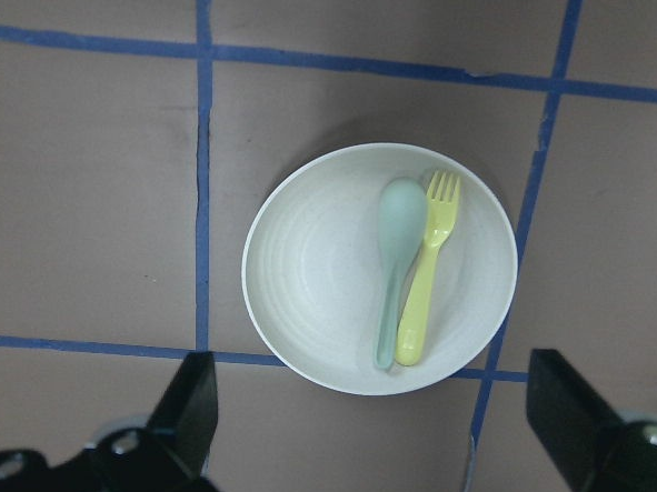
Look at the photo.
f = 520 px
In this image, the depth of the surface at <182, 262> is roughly 16 in.
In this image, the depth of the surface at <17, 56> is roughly 13 in.
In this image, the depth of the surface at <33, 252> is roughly 15 in.
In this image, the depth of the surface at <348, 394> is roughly 18 in.
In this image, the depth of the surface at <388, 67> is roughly 14 in.
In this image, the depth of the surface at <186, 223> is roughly 15 in.
